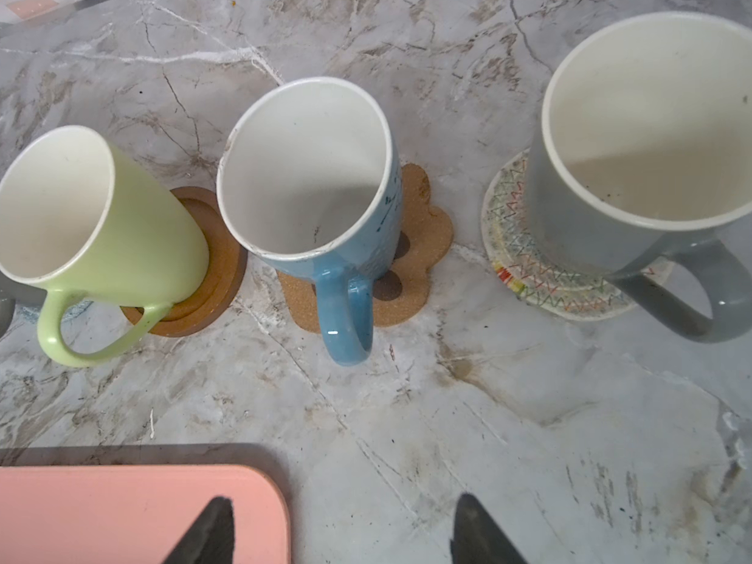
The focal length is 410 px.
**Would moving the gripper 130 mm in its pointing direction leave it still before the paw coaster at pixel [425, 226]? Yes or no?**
yes

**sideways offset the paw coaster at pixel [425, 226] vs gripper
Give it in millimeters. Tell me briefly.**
About 56 mm right, I think.

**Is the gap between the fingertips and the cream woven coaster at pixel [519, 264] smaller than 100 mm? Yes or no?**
no

